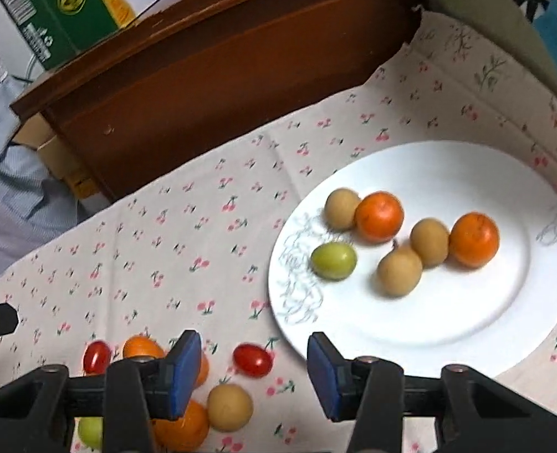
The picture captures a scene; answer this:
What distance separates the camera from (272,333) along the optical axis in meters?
0.263

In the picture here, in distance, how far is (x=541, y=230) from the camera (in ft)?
0.726

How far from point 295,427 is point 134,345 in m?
0.121

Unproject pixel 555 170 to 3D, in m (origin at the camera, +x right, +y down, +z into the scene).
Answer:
(0.186, -0.039, 0.231)

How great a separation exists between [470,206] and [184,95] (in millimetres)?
320

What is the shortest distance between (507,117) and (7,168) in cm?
68.9

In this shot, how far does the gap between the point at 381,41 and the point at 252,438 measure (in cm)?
38.9

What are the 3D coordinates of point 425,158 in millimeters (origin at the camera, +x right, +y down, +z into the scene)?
(114, -53, 306)

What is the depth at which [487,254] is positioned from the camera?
0.218m

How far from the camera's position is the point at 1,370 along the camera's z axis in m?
0.335

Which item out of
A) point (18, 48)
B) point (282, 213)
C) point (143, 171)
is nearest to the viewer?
point (282, 213)

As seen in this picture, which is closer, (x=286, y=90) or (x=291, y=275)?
(x=291, y=275)

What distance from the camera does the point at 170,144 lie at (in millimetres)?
479

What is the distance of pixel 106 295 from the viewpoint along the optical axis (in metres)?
0.352

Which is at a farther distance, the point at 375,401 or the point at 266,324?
the point at 266,324

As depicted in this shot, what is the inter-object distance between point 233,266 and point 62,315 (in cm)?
18.6

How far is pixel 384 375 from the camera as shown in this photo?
0.089 metres

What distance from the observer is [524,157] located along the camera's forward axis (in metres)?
0.259

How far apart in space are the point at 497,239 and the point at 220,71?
32.4cm

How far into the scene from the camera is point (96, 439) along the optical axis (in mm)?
225

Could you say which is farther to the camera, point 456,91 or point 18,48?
point 18,48

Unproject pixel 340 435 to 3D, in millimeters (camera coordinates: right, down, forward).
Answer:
(34, 109, 198)

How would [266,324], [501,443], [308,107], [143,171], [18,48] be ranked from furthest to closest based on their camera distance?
[18,48]
[143,171]
[308,107]
[266,324]
[501,443]
